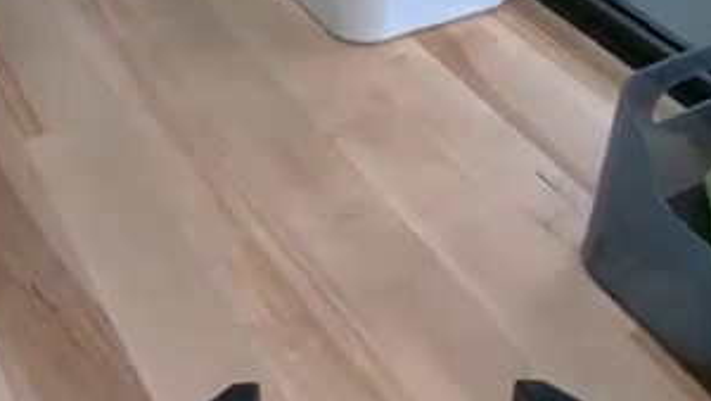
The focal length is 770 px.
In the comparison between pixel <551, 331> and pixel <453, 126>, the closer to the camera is pixel <551, 331>.
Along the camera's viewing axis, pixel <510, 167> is 38.3 centimetres out.
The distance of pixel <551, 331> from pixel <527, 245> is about 4.8 centimetres.
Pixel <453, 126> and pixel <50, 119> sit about 20.2 centimetres from each other.
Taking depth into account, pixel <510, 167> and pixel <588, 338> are 10.3 centimetres apart.
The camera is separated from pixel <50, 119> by 38.2 centimetres.
